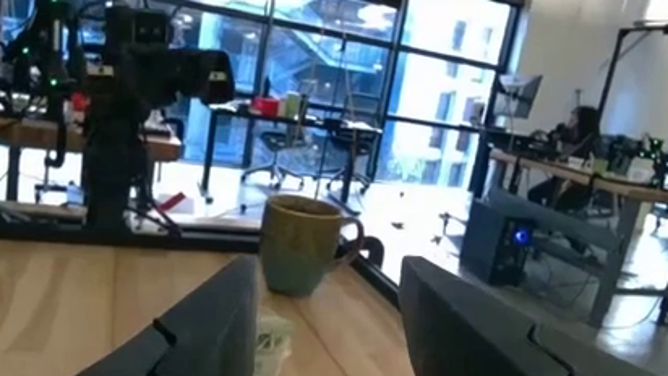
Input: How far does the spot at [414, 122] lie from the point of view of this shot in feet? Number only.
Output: 17.1
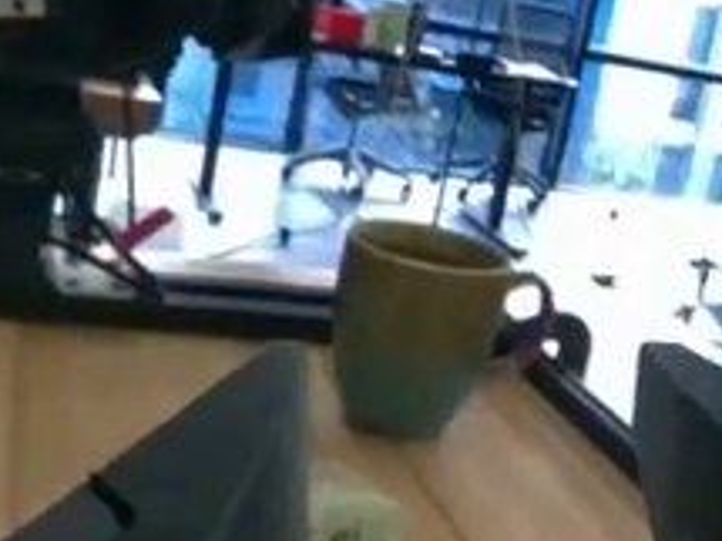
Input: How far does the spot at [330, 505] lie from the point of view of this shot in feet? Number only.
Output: 1.4
